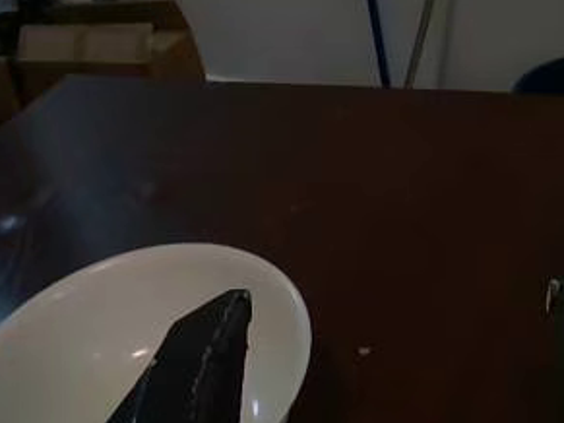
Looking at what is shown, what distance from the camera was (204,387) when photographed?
0.085 metres

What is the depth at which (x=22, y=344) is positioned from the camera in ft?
1.125

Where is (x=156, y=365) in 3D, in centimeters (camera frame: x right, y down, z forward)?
(-1.4, 1.7, 9.0)

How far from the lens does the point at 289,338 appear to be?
12.89 inches

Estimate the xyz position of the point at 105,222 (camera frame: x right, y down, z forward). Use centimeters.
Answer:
(-10.9, 0.6, 50.1)

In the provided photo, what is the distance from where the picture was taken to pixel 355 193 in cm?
46.1

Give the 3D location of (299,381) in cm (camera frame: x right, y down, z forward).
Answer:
(0.7, 6.4, 29.9)

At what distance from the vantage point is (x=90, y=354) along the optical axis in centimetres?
34.9

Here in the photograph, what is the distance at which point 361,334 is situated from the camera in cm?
36.2

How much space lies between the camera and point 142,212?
502mm

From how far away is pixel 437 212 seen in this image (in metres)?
0.426

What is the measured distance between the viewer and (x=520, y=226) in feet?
1.307

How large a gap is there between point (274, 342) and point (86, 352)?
0.083m
